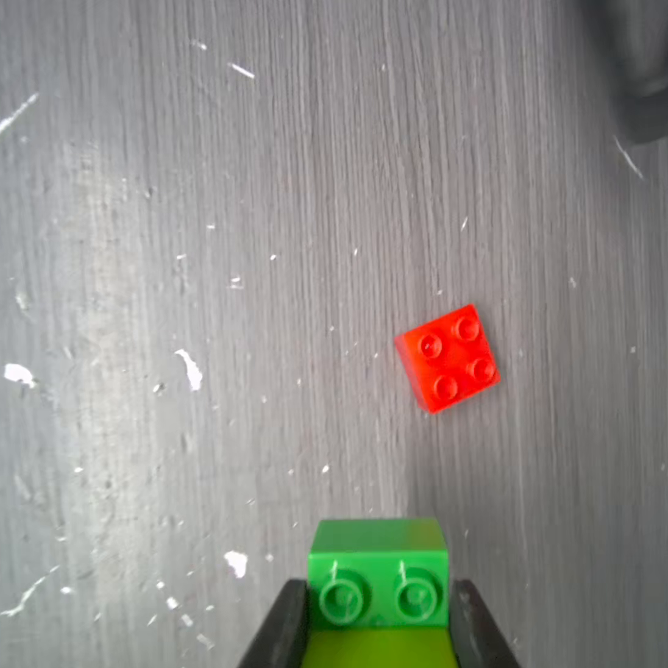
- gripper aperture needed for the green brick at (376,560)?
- 3.1 centimeters
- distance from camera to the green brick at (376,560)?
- 9.0 centimeters
